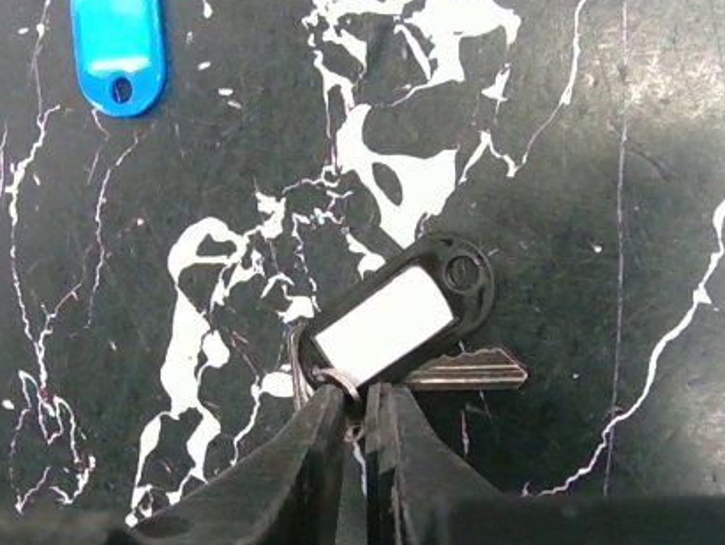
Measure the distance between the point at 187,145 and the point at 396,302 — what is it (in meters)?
0.062

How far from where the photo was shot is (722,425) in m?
0.126

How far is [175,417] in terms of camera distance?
0.576 feet

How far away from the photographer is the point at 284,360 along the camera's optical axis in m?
0.161

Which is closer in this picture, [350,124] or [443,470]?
[443,470]

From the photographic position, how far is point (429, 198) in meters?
0.143

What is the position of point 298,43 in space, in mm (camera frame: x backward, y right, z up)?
(-150, -13, 48)

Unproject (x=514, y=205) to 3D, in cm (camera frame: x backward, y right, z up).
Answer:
(-13.6, 3.0, 1.3)

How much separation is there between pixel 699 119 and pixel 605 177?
19 mm

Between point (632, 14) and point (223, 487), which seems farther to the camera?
point (632, 14)

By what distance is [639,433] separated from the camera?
0.132 meters

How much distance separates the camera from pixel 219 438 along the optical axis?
0.171 m

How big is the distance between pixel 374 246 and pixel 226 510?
81 mm

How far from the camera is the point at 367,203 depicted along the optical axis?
148 mm

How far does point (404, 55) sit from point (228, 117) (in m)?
0.043

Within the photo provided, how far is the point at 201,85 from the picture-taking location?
0.524ft

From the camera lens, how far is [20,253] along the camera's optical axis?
188 mm

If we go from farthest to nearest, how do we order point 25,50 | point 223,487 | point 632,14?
point 25,50 > point 632,14 > point 223,487

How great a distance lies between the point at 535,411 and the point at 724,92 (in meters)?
0.069

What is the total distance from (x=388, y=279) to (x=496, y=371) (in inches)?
1.14

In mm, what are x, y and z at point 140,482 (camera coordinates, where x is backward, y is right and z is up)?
(-183, -59, -56)

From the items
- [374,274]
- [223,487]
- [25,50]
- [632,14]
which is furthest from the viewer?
[25,50]

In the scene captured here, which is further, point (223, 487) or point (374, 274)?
point (374, 274)
